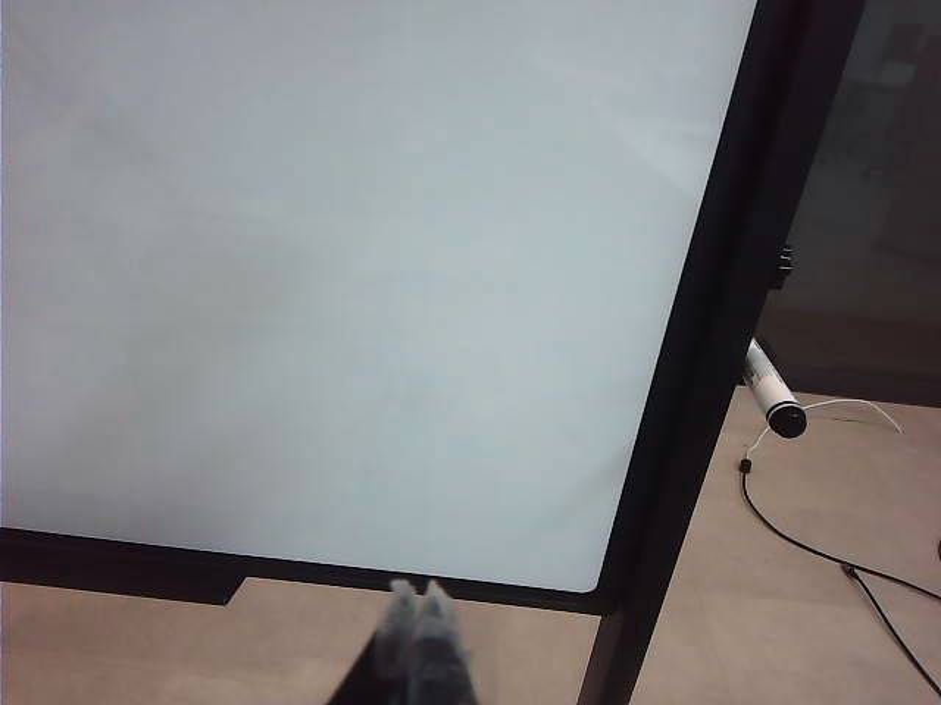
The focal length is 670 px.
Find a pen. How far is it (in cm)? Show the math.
Location: (769, 392)
Edges: (755, 401), (784, 381)
Span in pixels = √((784 − 755)² + (401 − 381)²) = 35 px
Real span ≈ 1.6 cm
Distance from the camera = focal length × real span / span in pixels = 670 × 1.6 / 35 = 30.6 cm
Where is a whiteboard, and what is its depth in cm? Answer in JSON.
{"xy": [340, 265], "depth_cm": 32.9}
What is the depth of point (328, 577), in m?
0.42
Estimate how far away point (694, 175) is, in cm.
30.1
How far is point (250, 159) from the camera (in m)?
0.31
